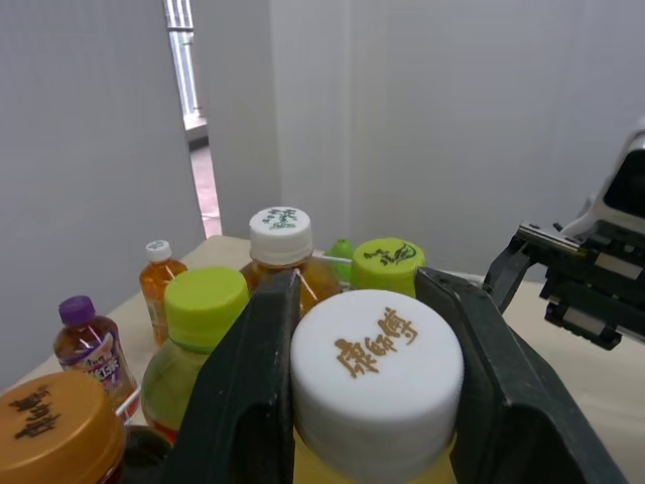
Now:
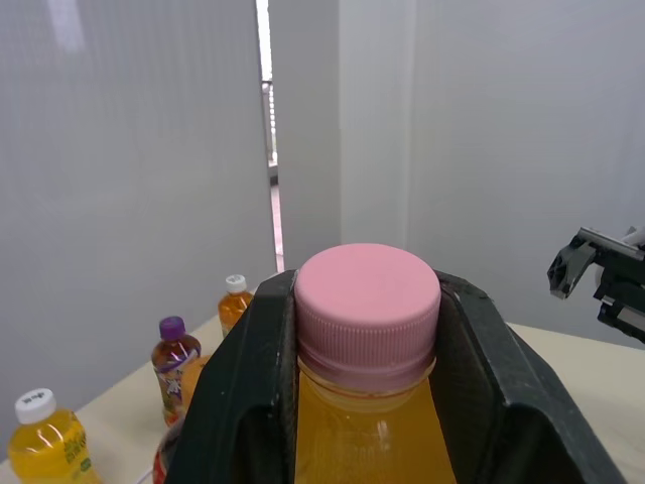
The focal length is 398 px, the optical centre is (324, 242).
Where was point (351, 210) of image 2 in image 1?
[290, 167]
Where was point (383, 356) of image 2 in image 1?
moved
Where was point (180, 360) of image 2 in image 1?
[92, 347]
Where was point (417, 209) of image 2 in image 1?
[361, 165]
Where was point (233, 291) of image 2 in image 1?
[155, 260]
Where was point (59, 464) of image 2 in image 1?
out of view
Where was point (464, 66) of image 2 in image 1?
[406, 5]
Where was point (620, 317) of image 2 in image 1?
moved
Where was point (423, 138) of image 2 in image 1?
[365, 87]
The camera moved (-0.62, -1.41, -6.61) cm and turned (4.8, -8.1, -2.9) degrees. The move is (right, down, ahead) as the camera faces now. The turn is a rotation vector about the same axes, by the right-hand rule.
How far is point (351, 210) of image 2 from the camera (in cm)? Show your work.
Same point in image 1: (290, 167)
Lens distortion: small
With the camera's turn undone = (290, 167) rotated by (-4.8, 8.1, 2.9) degrees = (349, 201)
Shift in y = 201 - 210 = -9 px, too small to triangulate
Estimated depth ≈ 93.8 cm
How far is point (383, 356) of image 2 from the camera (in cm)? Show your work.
Same point in image 1: it moved, so can't triangulate
Estimated depth ≈ 7.3 cm
